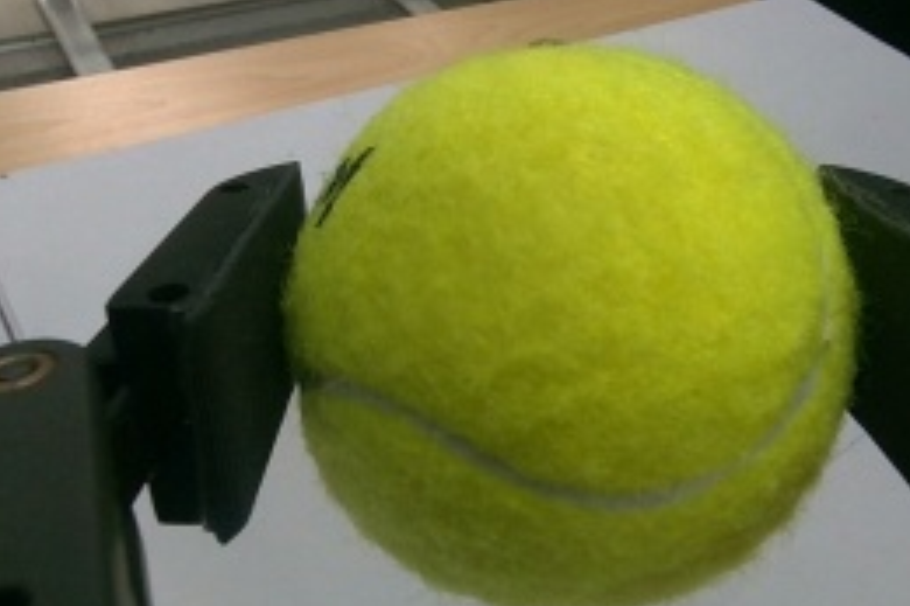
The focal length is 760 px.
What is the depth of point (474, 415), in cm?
7.8
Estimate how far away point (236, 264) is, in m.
0.084
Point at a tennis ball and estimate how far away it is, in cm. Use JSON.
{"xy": [572, 299], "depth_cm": 7.5}
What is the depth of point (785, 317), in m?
0.080
